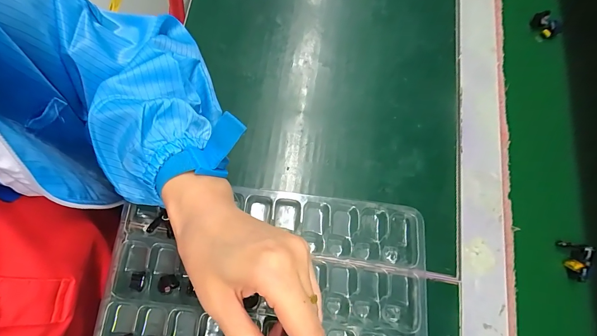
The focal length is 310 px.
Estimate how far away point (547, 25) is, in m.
0.347
